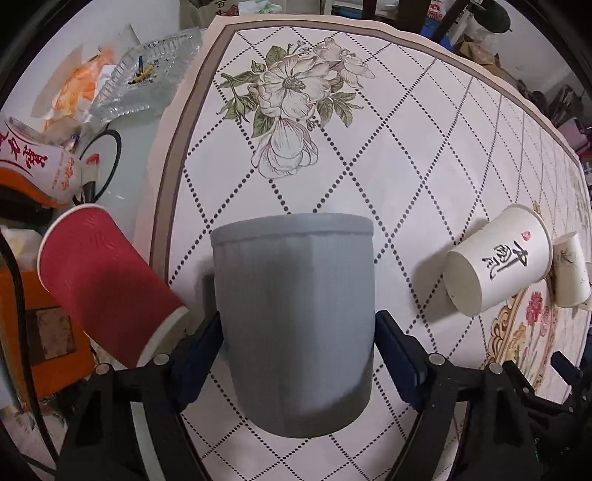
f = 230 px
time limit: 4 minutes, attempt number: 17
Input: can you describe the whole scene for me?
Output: a gripper with dark jaws is over a table covered with a white cloth that has a dotted diamond pattern and printed flowers. there's a plain grey cup between the jaws, with a red cup to the left and white paper cups with dark writing lying on their sides to the right. the area around the table looks cluttered, with a clear glass dish near the top left.
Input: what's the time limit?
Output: 4 minutes
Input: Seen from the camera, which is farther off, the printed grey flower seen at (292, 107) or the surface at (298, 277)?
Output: The printed grey flower seen at (292, 107).
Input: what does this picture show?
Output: it shows a gripper's dark jaws around a grey cup above a patterned tablecloth, with several other cups around it.
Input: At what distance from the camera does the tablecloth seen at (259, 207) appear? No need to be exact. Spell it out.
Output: Sixteen centimetres.
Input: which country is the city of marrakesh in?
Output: morocco
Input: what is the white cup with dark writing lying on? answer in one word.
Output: tablecloth
